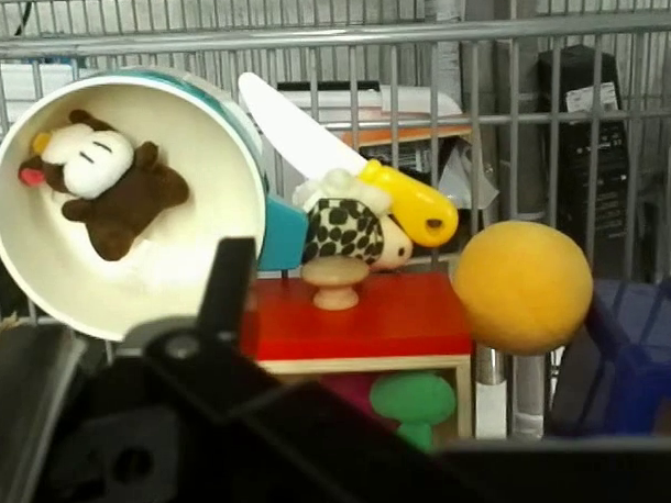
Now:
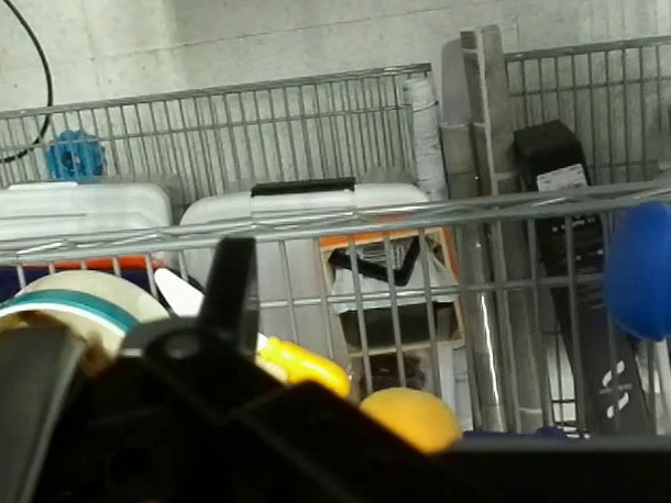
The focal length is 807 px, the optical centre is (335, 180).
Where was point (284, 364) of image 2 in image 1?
[386, 186]
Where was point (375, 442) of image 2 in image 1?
on the gripper
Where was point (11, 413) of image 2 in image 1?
on the gripper
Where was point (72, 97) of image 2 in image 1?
out of view
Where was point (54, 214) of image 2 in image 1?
hidden
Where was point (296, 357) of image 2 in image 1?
[398, 184]
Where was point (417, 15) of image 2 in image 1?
out of view
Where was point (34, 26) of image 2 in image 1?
out of view
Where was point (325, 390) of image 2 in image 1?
on the gripper
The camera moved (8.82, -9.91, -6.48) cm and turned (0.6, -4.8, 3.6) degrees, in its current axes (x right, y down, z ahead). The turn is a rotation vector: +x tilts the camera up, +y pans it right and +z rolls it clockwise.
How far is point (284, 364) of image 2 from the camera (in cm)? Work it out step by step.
Match in image 1: (386, 186)
Lens distortion: small
Without the rotation = (386, 186) rotated by (-0.6, 4.8, -3.6) degrees = (455, 189)
Parallax in y = 189 − 364 = -175 px
Pixels from centre = 189 − 180 = 9 px
Depth = (focal length × move down − pixels from centre × move ahead) ÷ parallax = (807 × (-9.91) − 9 × (-6.48)) ÷ (-175) = (-7997.37 − (-58.32)) ÷ (-175) = -7939.05 ÷ (-175) = 45.4 cm
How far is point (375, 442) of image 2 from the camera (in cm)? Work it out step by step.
Match in image 1: it moves with the camera, so can't triangulate
Estimated depth ≈ 8.8 cm
